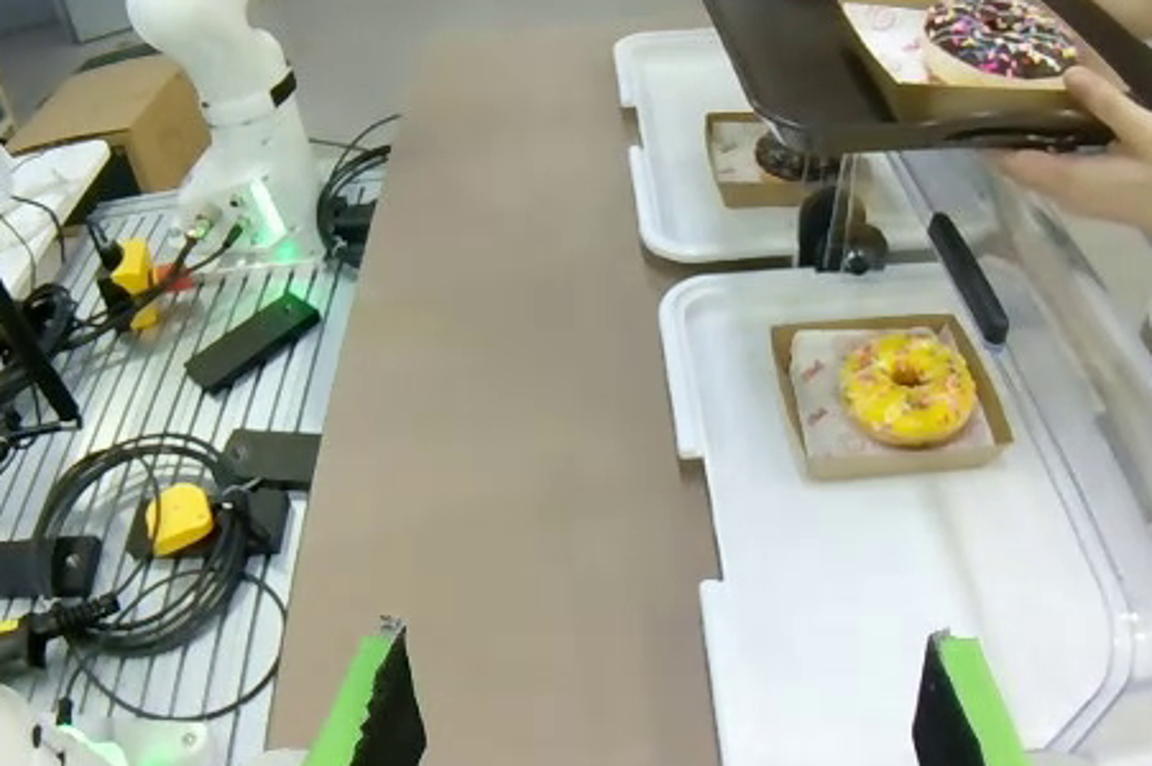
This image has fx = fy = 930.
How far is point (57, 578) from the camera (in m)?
0.724
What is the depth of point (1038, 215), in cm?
49.6
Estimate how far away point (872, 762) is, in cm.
45.2
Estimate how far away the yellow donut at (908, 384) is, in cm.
65.0
